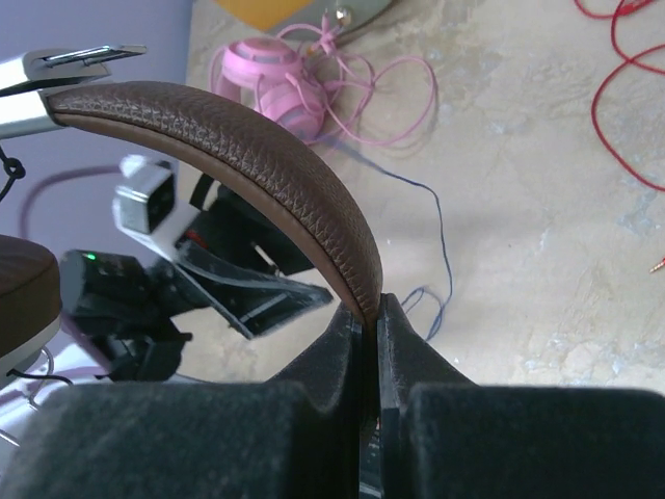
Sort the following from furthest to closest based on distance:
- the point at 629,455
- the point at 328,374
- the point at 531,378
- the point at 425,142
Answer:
the point at 425,142 → the point at 531,378 → the point at 328,374 → the point at 629,455

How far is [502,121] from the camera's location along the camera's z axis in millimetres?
481

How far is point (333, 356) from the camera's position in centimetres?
9.3

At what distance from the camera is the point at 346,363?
89mm

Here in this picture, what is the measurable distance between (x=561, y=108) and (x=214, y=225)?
35.9cm

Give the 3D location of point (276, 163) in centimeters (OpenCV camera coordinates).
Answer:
(-1.3, -2.0, 10.8)

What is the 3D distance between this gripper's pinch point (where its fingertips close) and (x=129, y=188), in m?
0.266

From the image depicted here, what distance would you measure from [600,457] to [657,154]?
0.460 m

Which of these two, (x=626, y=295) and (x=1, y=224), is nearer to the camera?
(x=626, y=295)

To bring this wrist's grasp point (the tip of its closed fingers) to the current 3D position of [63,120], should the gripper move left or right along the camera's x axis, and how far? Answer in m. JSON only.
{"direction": "left", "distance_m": 0.074}

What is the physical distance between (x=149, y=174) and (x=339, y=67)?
0.369 m

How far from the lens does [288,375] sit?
0.273ft

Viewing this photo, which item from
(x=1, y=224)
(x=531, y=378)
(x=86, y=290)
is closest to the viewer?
(x=86, y=290)

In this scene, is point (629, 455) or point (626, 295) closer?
point (629, 455)

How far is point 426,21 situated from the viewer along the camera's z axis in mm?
556

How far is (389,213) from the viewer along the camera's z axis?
56.7cm

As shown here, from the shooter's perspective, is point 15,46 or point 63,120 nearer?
point 63,120

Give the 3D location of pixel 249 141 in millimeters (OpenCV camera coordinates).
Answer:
(-19, -25, 108)

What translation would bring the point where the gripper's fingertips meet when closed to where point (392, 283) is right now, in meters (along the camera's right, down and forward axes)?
(0.062, 0.024, 0.405)

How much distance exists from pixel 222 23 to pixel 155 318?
0.617m

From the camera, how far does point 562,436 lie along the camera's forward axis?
0.100ft

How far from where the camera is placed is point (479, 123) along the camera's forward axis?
19.61 inches

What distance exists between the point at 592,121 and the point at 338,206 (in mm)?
414

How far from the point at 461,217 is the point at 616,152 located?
0.547ft

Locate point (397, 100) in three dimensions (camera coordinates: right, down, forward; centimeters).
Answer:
(8.4, -19.0, 57.4)

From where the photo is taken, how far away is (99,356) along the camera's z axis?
0.431 meters

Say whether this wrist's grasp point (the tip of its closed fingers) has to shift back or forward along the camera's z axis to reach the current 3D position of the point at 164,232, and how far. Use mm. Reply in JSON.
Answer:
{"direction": "forward", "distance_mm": 223}
